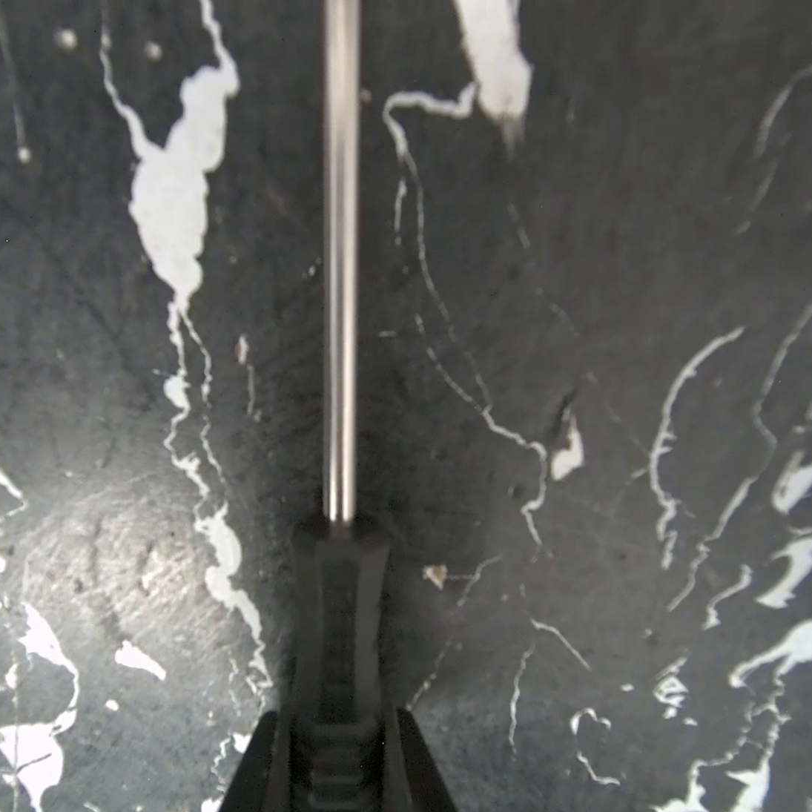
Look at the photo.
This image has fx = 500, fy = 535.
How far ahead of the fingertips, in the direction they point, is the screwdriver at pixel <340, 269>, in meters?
0.014 m
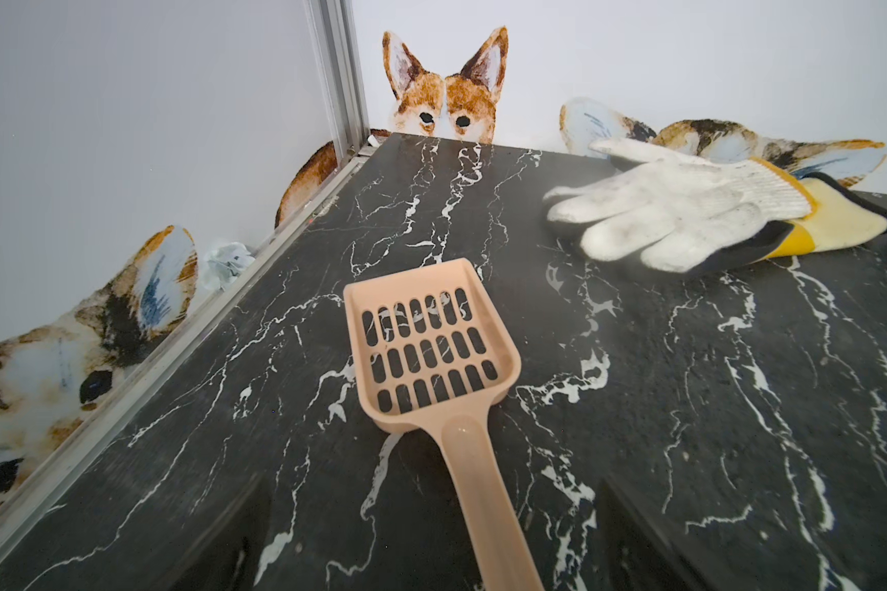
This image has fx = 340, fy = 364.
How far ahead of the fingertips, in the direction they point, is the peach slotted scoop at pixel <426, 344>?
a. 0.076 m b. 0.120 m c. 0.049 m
b
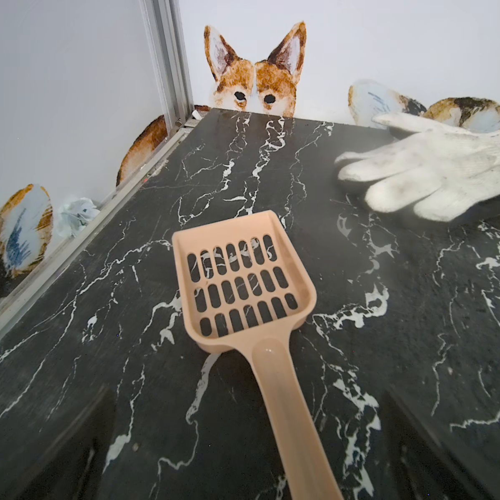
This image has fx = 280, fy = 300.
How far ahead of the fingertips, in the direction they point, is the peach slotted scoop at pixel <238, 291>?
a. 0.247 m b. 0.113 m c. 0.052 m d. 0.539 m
b
